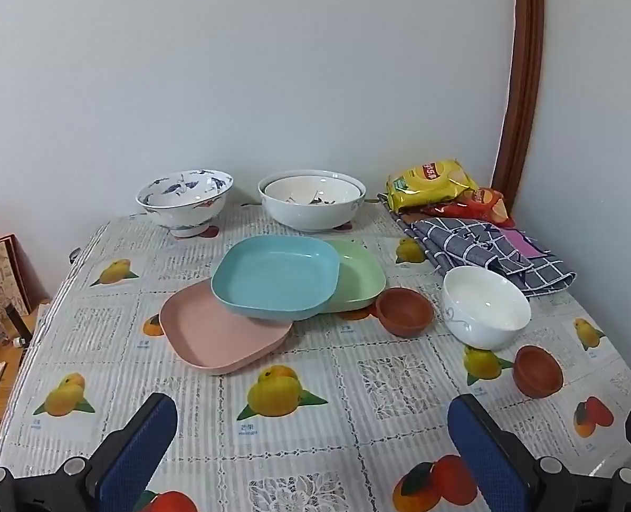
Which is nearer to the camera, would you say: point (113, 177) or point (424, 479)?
Point (424, 479)
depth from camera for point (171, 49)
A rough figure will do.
50 cm
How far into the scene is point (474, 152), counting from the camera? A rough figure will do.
74 cm
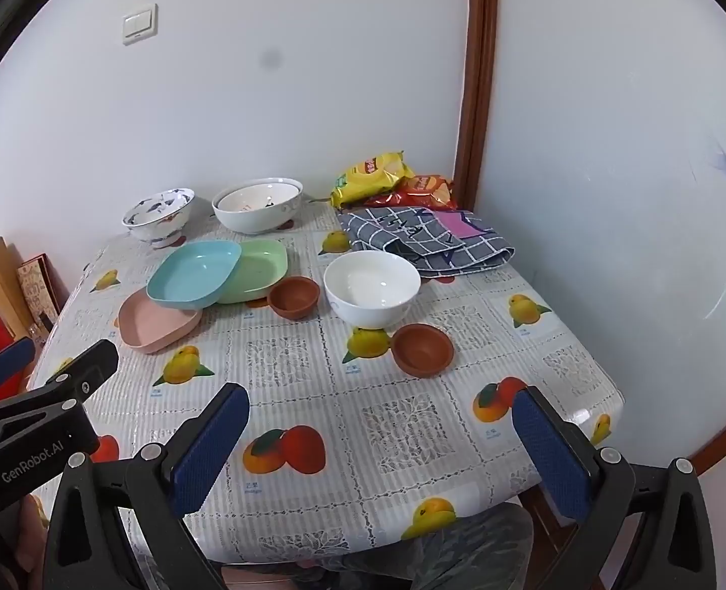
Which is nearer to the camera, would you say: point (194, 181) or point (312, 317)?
Point (312, 317)
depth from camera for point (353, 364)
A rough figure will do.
35 cm
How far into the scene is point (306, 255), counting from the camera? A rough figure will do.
53 cm
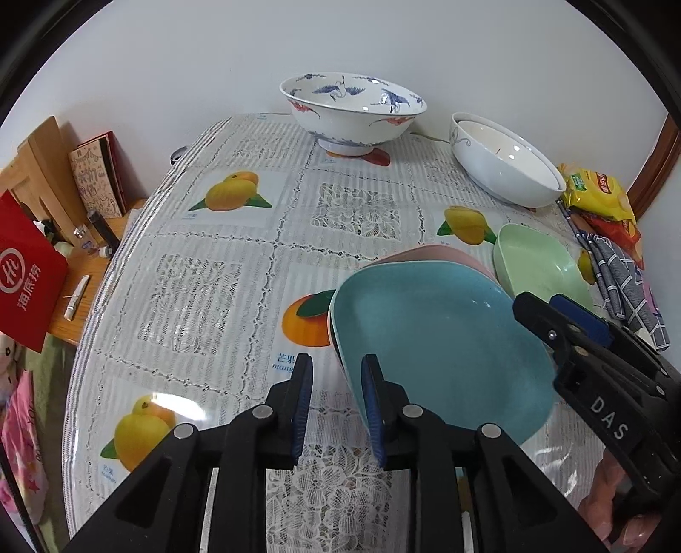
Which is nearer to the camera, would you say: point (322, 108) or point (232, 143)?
Point (322, 108)
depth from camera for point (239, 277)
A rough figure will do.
19 cm
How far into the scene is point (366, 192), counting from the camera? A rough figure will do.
26 cm
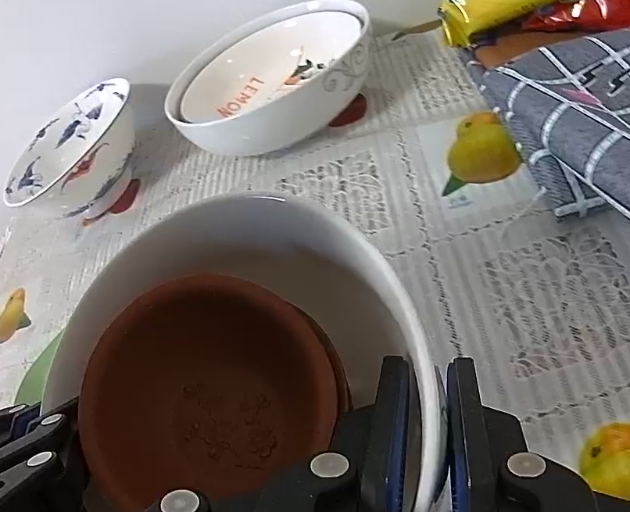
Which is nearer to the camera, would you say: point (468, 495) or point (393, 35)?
Point (468, 495)
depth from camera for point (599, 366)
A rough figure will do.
20 cm
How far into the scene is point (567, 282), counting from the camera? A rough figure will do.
24 cm
